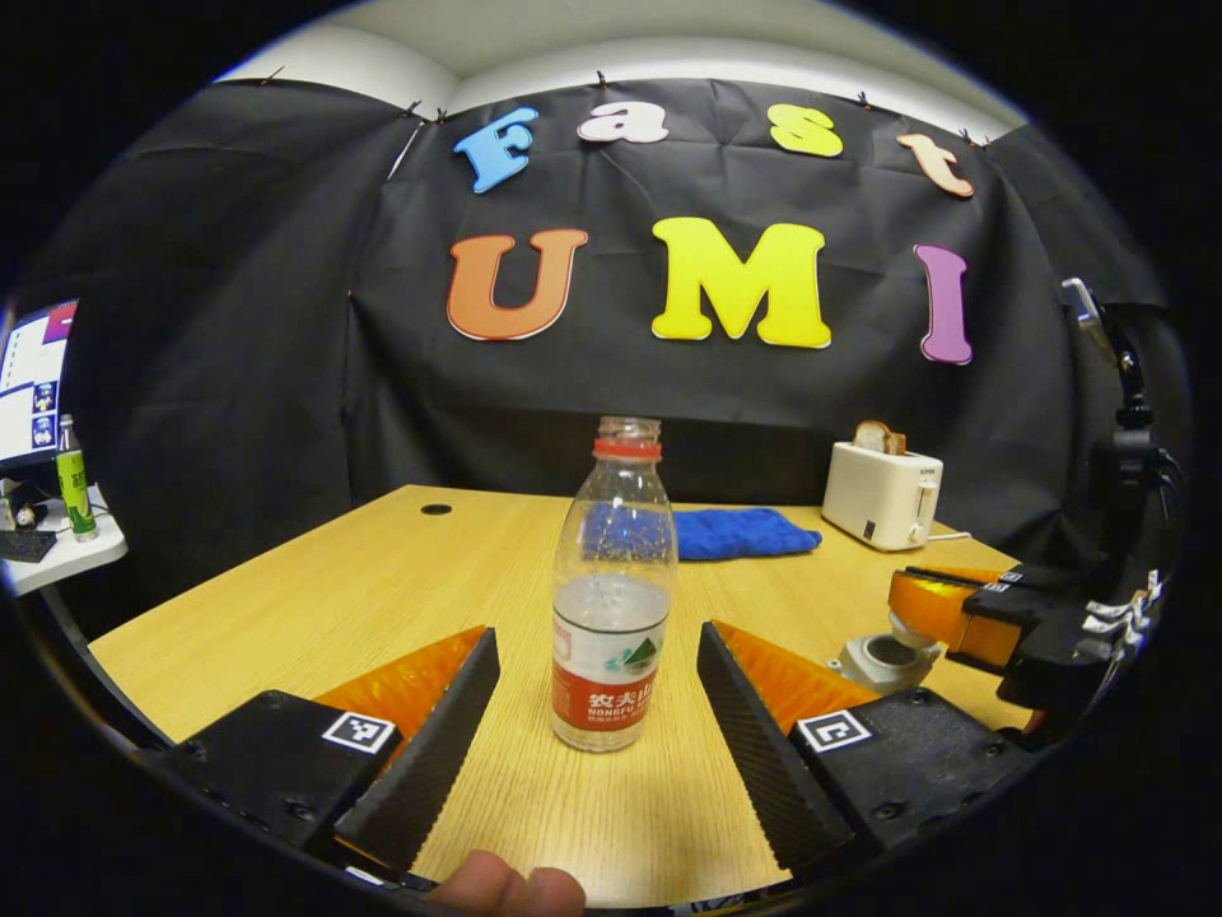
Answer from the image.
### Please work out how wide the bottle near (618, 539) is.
about 5.0 cm

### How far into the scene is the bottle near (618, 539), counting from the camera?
about 15.7 cm

